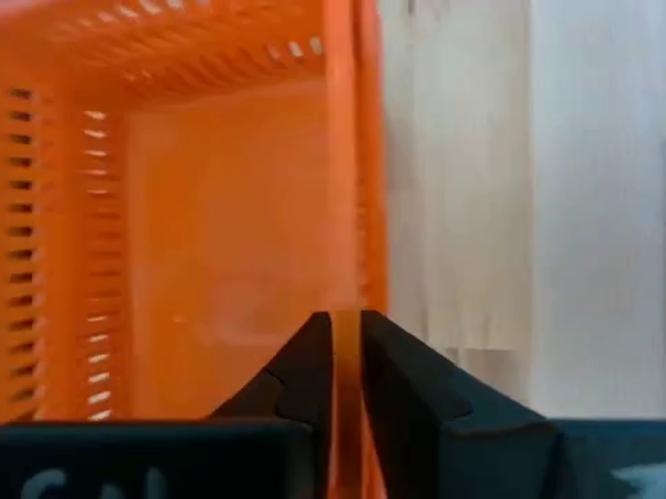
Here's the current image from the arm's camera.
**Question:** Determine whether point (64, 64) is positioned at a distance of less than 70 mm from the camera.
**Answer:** Nope

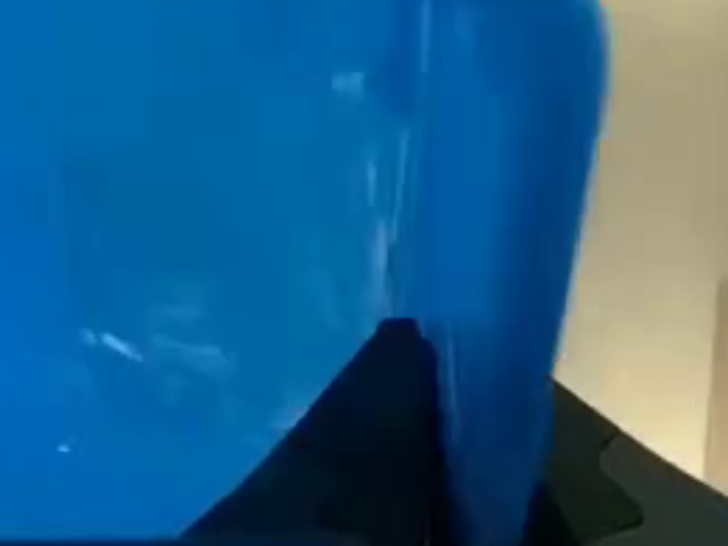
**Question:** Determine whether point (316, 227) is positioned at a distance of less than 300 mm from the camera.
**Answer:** Yep

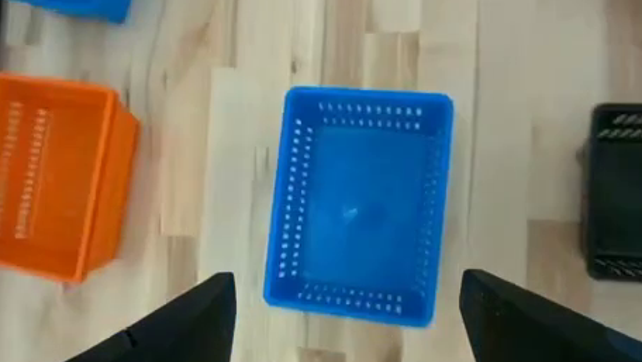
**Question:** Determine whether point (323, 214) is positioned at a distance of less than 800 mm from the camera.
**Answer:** Yep

